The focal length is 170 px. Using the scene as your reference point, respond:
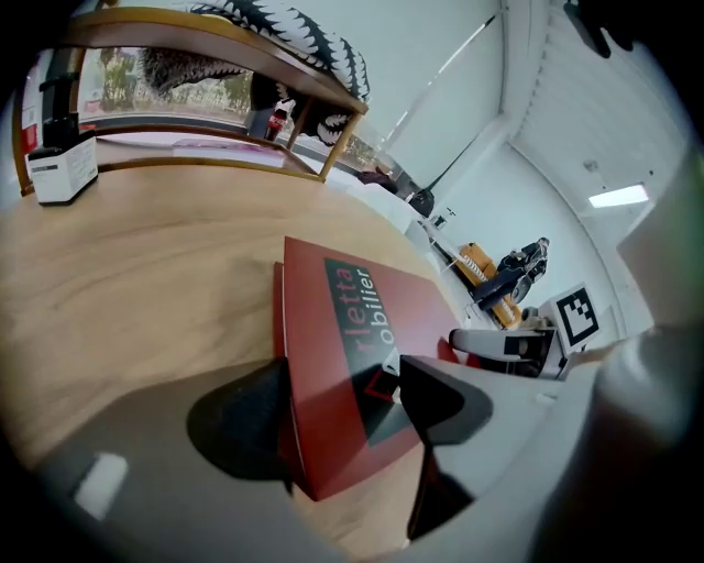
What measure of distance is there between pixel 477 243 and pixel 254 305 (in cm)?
398.8

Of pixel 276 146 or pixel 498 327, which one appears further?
pixel 498 327

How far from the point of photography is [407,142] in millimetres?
1085

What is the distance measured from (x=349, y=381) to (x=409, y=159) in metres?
1.798

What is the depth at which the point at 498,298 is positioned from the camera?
7.408ft

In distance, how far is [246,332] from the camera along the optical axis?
0.342ft

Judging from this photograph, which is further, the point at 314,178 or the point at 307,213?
the point at 314,178

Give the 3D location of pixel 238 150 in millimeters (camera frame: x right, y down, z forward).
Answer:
(-223, -261, 251)

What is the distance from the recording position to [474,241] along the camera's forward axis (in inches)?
114.90

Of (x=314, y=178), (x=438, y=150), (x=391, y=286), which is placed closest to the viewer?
(x=391, y=286)

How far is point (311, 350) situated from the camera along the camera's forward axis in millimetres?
102

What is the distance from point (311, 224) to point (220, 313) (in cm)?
17.9

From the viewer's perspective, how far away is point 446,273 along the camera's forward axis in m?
2.475

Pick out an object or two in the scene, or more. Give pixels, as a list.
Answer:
- small white box [59,170]

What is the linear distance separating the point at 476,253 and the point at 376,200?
9.777ft

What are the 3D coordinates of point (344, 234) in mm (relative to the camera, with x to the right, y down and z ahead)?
(-5, -73, 277)

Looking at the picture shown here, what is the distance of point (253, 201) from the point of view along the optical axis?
7.88 inches

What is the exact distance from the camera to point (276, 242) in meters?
0.177
